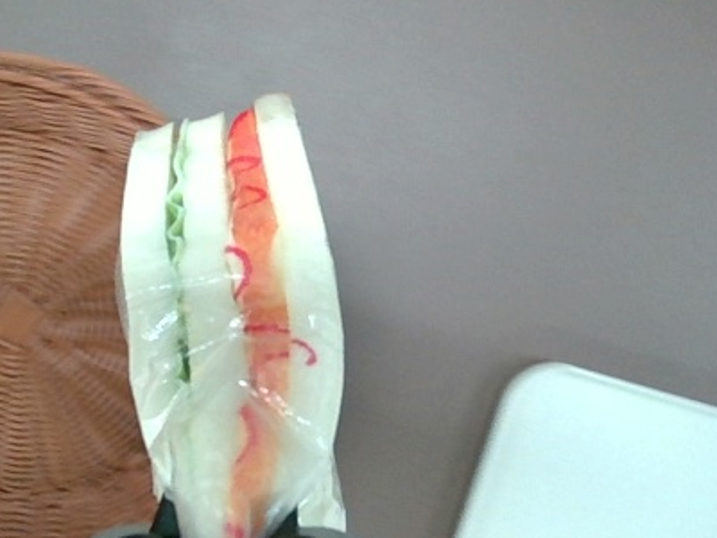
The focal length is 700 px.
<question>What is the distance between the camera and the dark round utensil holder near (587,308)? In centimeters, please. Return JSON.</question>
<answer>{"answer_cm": null}</answer>
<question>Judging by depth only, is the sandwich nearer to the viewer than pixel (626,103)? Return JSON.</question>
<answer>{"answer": true}</answer>
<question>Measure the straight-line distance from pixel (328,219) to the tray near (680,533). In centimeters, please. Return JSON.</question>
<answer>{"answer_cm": 30.9}</answer>
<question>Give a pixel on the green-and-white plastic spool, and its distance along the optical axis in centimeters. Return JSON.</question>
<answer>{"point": null, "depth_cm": null}</answer>
